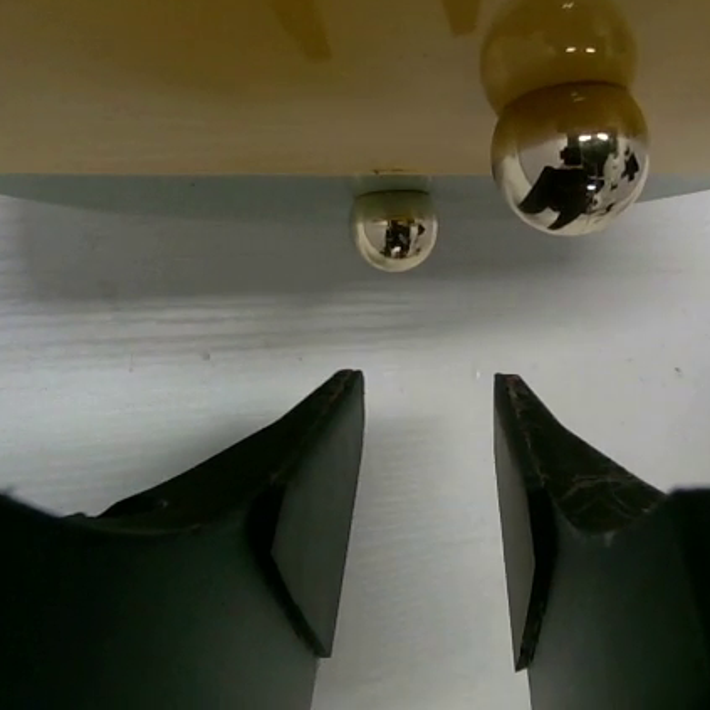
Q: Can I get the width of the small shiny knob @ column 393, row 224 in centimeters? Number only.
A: 2.1
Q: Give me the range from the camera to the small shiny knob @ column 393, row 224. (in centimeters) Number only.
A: 16.3
